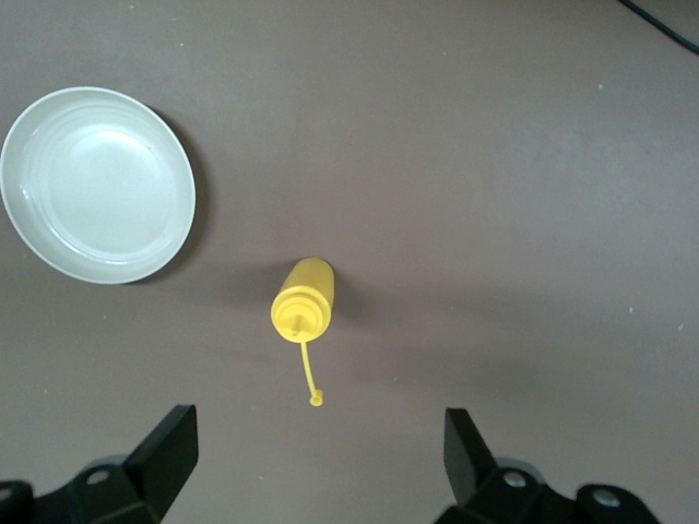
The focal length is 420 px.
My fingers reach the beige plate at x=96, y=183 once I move 10.2 inches to the left, 4.4 inches up and 11.8 inches forward.
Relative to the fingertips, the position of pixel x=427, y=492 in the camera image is lower.
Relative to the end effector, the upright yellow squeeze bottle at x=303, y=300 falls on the left.
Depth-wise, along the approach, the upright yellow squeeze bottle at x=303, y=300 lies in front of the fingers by 6.9 inches.
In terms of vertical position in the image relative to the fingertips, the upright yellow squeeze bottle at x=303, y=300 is further up.
